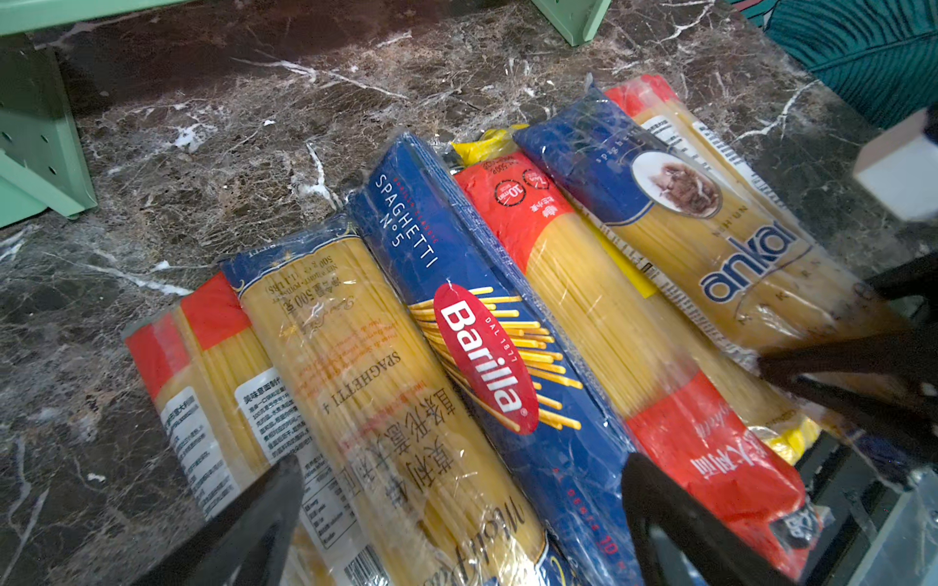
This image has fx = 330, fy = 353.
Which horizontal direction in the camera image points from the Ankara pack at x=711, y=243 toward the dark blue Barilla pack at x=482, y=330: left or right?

left

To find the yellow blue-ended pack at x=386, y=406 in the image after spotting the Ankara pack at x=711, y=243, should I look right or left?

left

